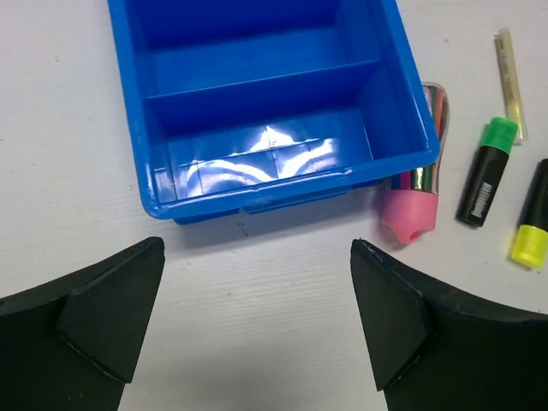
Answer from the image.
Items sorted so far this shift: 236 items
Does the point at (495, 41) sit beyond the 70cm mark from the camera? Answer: Nope.
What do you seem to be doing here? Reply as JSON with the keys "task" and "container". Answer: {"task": "handling or filling a tray with stationery", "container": "blue tray"}
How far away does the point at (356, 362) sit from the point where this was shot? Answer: 28.3cm.
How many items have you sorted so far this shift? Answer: 236 items
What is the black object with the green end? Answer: a marker or highlighter
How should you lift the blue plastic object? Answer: Grip it securely by the rim or a wall and keep it level as you lift.
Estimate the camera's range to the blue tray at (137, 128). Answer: It's roughly 21.9cm from the lens.
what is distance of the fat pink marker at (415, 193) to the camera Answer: It's about 26.6cm away.
